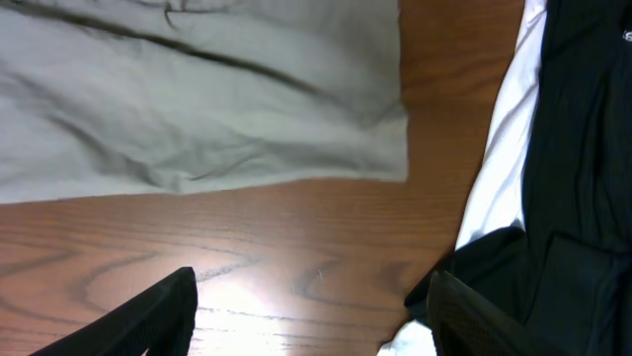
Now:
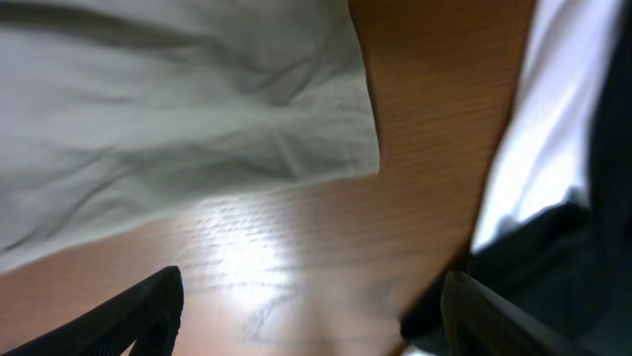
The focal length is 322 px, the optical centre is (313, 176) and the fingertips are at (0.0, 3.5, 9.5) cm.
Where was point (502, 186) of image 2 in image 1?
[474, 209]
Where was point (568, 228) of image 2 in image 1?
[512, 241]
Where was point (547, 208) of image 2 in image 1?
[500, 228]
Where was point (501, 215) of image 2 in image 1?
[473, 228]
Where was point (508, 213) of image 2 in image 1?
[477, 227]
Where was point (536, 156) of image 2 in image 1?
[494, 195]
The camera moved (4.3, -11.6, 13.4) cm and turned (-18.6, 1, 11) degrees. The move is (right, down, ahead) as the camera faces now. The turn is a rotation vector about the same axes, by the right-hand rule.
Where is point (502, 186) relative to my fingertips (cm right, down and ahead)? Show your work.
Match in image 1: (474, 209)
Lens distortion: small
With the camera's turn undone = (474, 209) rotated by (18.6, -1, -11) degrees = (466, 72)
Shift in y = 72 - 186 = -114 px
Pixels from centre = 72 - 176 = -104 px
Depth = (focal length * move down - pixels from centre * move ahead) / shift = (322 * (-11.6) - (-104) * 13.4) / (-114) = (-3735.2 - (-1393.6)) / (-114) = -2341.6 / (-114) = 20.5 cm
Right of the camera = (x - centre x) * depth / focal length = (502 - 313) * 20.5 / 322 = 12.0 cm
Down from the camera = (y - centre y) * depth / focal length = (186 - 176) * 20.5 / 322 = 0.6 cm
Offset = (right, down, depth) - fingertips = (12.0, 0.6, 20.5) - (0.0, 3.5, 9.5) = (12.0, -2.9, 11.0) cm
Is that point where the fingertips would close? no
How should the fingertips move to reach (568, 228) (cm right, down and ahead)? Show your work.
Match in image 1: (512, 241)
Lens distortion: small
With the camera's turn undone = (512, 241) rotated by (18.6, -1, -11) degrees = (504, 97)
Shift in y = 97 - 228 = -131 px
Pixels from centre = 97 - 176 = -79 px
Depth = (focal length * move down - pixels from centre * move ahead) / shift = (322 * (-11.6) - (-79) * 13.4) / (-131) = (-3735.2 - (-1058.6)) / (-131) = -2676.6 / (-131) = 20.4 cm
Right of the camera ≈ 16.4 cm
Down from the camera ≈ 3.4 cm
Offset = (right, down, depth) - fingertips = (16.4, 3.4, 20.4) - (0.0, 3.5, 9.5) = (16.4, -0.1, 10.9) cm
Is that point where the fingertips would close? no
